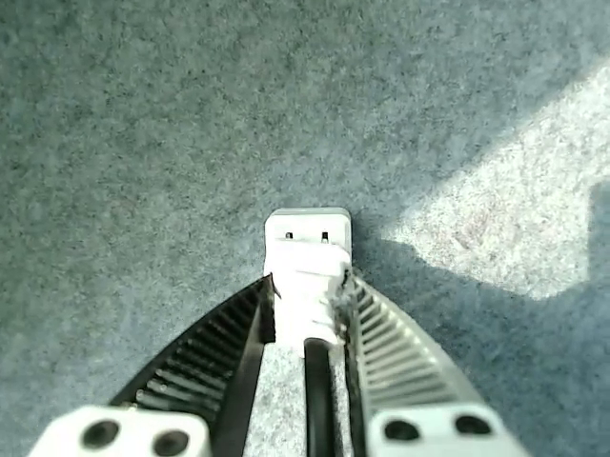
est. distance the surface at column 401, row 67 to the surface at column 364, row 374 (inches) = 4.4
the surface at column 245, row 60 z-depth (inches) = 6.4
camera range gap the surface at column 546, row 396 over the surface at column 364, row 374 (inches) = 3.0
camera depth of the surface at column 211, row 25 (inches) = 6.3
